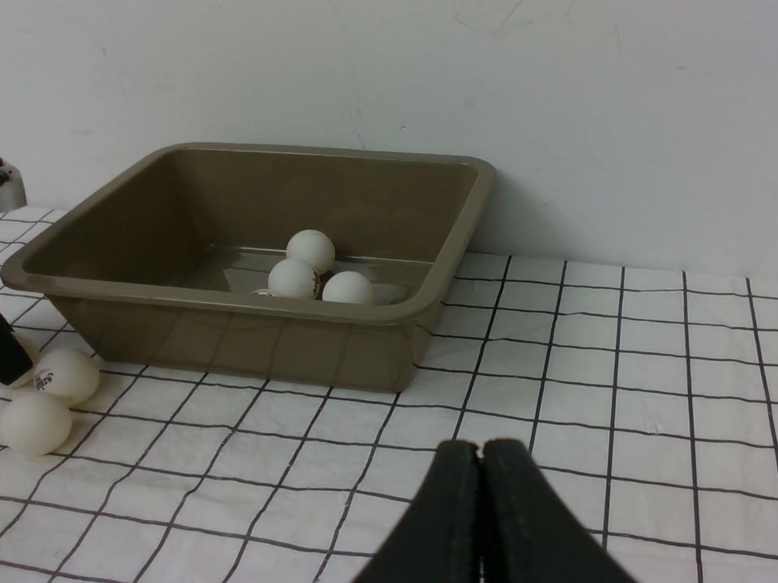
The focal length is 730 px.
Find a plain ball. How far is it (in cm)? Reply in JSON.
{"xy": [36, 415], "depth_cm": 45.6}
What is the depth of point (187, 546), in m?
0.41
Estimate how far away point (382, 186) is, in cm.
60.9
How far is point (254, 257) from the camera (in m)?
0.66
